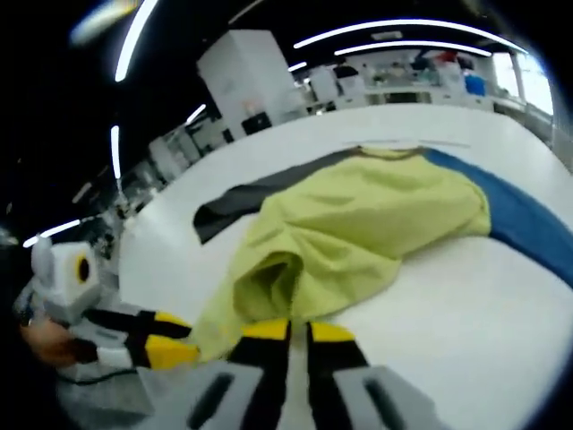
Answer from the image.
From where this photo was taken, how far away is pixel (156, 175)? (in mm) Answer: approximately 4273 mm
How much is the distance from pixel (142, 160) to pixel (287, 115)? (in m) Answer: approximately 4.567 m
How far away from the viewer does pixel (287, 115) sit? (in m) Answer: approximately 2.472 m
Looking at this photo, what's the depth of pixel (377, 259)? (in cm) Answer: approximately 13.2 cm
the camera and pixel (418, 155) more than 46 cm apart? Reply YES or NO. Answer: NO
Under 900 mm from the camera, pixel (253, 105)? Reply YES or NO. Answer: NO
